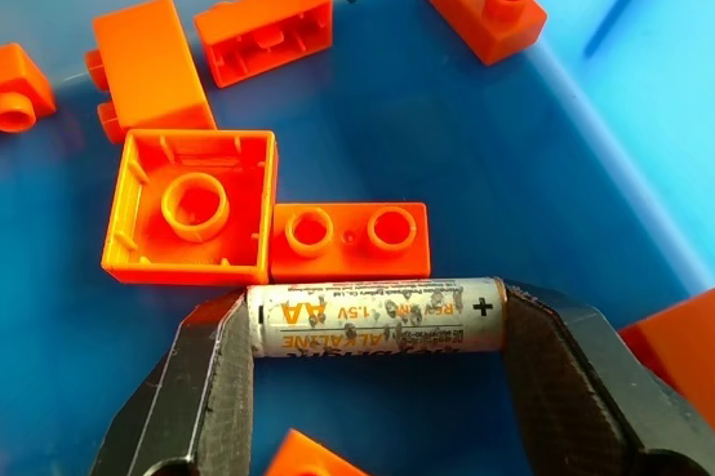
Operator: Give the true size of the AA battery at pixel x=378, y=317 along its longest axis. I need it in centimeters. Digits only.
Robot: 4.7
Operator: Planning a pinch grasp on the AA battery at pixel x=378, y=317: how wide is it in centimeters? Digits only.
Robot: 1.3
